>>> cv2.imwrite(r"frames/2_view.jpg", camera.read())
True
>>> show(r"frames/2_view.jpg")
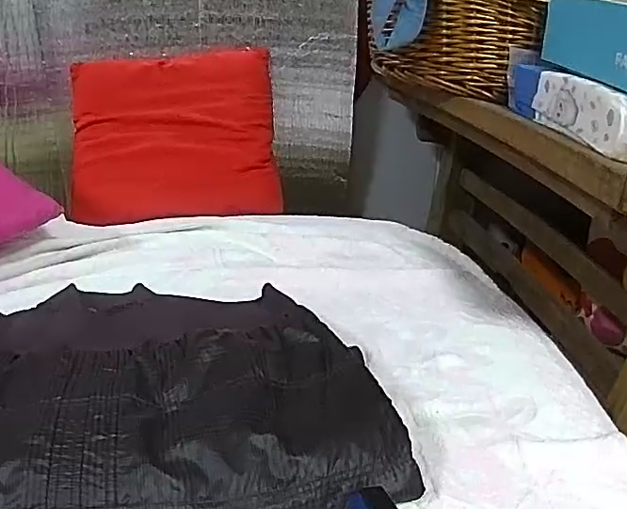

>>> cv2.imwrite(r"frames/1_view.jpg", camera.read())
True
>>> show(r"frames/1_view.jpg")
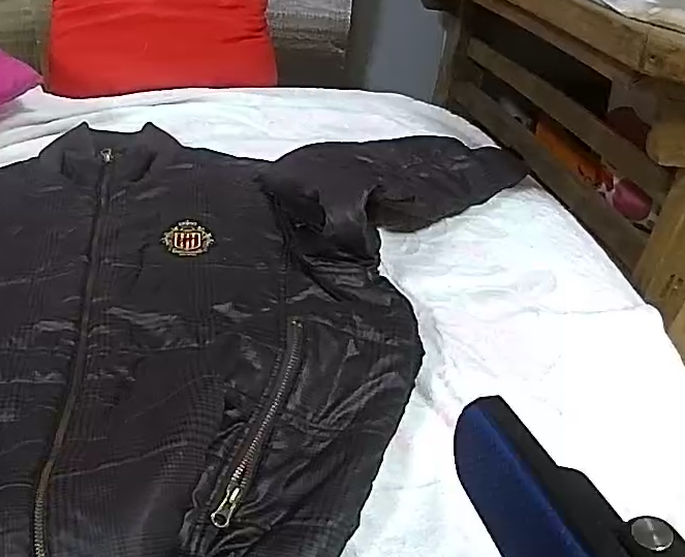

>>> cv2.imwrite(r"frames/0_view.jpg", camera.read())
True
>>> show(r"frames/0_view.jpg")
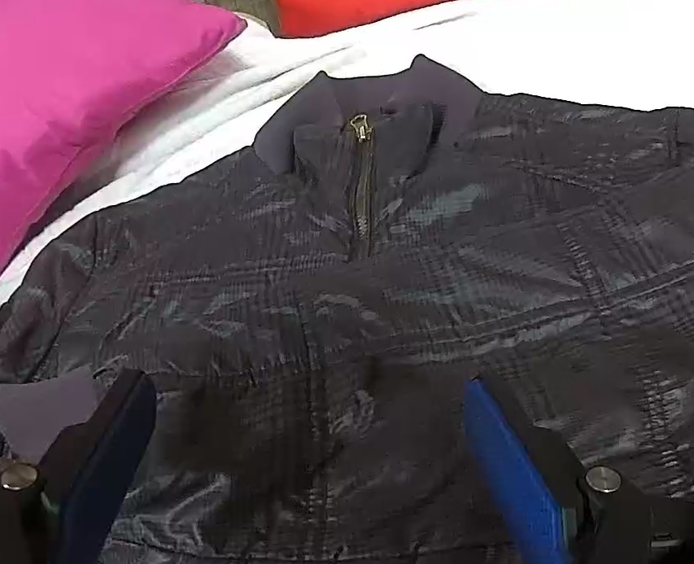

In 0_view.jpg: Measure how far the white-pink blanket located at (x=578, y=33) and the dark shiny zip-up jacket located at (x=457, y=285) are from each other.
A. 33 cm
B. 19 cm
A
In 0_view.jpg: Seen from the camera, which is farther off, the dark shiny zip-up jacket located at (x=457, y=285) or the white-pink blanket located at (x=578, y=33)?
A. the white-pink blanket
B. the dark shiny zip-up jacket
A
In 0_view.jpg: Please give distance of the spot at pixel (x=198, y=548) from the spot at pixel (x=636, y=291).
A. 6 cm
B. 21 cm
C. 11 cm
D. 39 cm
B
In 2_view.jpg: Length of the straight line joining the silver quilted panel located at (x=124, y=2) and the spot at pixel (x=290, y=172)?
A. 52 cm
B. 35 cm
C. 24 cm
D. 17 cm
A
